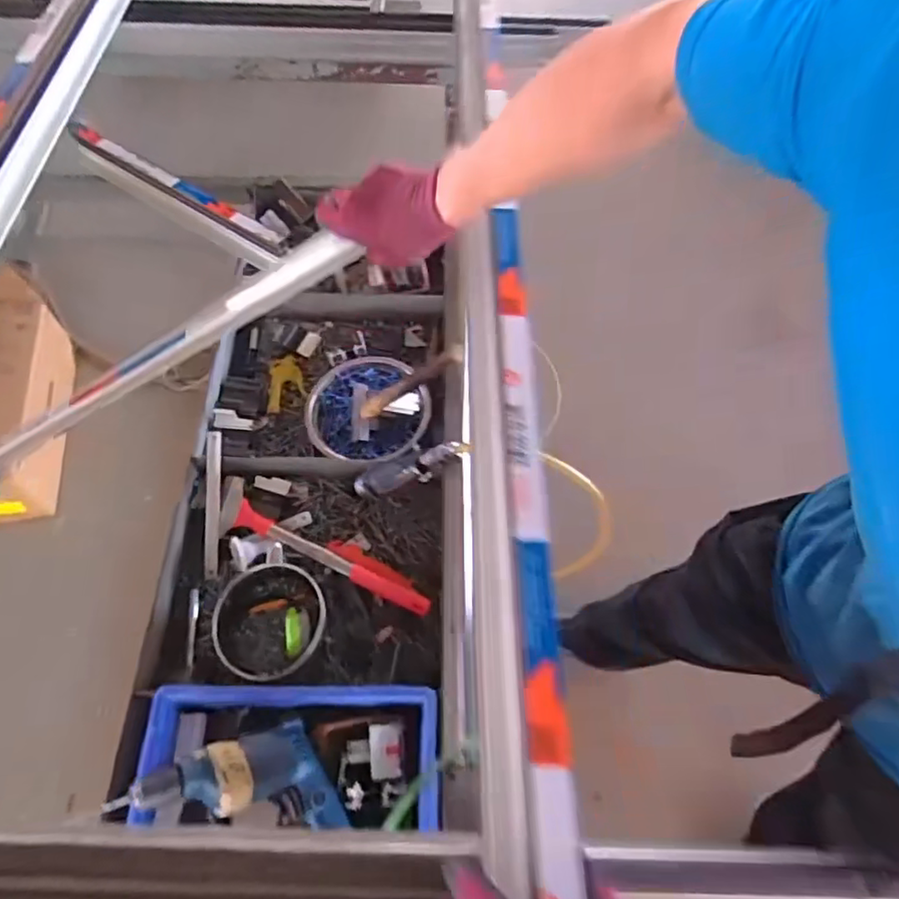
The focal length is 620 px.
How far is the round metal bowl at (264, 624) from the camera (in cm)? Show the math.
Edges: (270, 562), (269, 684)
Physical size across the line of sight ≈ 16.3 cm
Size in the image = √((270 − 269)² + (684 − 562)²) = 122 px
Depth = focal length × physical size ÷ size in the image = 620 × 16.3 ÷ 122 = 82.8 cm
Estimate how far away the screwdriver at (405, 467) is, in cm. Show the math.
Edges: (354, 491), (469, 449)
Physical size across the line of sight ≈ 17.4 cm
Size in the image = √((469 − 354)² + (491 − 449)²) = 122 px
Depth = focal length × physical size ÷ size in the image = 620 × 17.4 ÷ 122 = 88.4 cm
